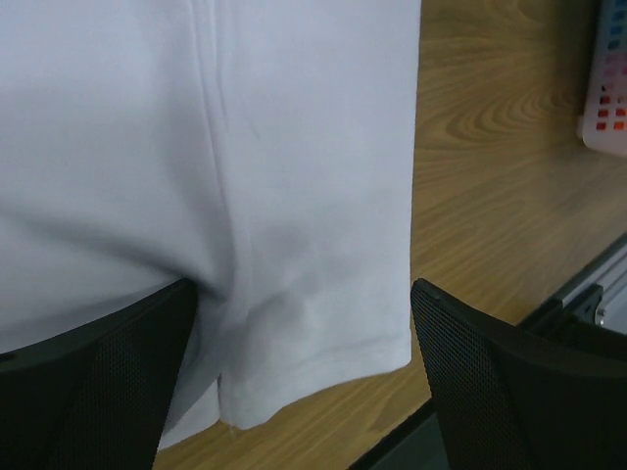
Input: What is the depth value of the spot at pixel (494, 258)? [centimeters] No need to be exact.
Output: 30 cm
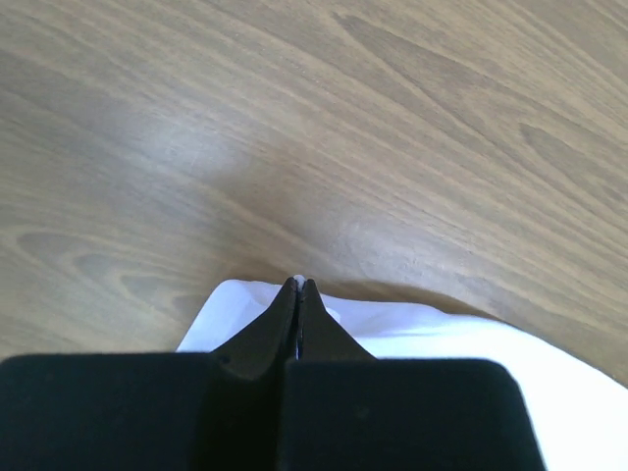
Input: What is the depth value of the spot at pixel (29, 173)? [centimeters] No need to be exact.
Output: 18 cm
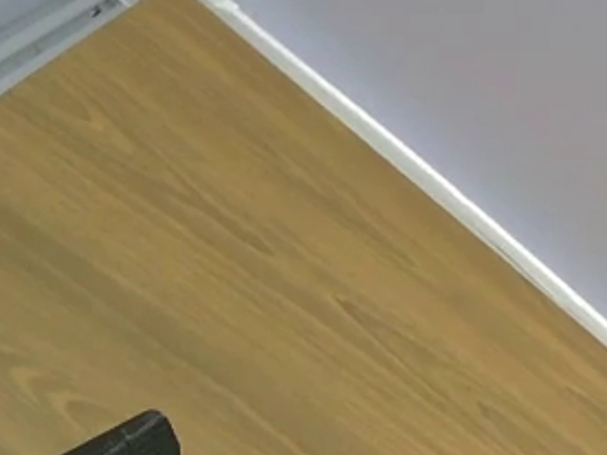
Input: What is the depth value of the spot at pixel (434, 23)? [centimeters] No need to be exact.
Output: 63 cm
